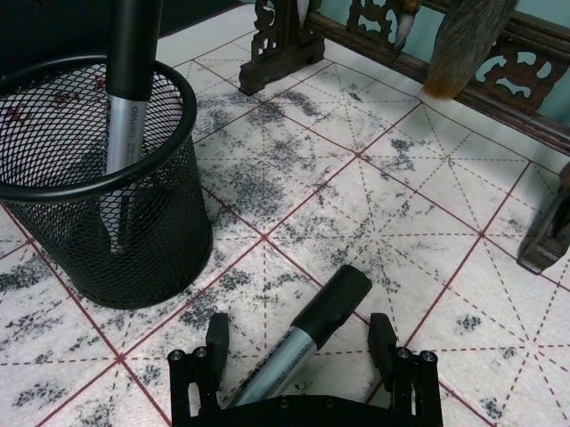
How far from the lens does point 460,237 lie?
0.740 feet

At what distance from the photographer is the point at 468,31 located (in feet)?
0.598

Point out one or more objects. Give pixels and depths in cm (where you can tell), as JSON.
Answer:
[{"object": "pen holder", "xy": [108, 223], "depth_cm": 13.8}, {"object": "water-based marker", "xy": [309, 323]}]

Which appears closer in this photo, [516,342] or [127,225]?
[127,225]

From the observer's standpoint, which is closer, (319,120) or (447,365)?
(447,365)

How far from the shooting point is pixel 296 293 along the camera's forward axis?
0.650 feet

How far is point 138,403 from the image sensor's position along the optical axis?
0.527ft

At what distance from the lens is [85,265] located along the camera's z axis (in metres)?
0.155

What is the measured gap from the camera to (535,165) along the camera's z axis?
10.71 inches

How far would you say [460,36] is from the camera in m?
0.186

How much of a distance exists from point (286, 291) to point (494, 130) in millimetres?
234

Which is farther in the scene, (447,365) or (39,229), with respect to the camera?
(447,365)

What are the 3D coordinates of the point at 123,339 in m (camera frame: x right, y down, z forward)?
(-0.081, 0.064, 0.178)

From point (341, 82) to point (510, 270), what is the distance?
0.700ft

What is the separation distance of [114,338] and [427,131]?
269 millimetres

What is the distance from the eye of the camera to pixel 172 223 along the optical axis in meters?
0.161

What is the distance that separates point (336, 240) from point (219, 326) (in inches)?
3.71

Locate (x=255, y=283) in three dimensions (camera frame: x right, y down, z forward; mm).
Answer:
(-16, 40, 201)
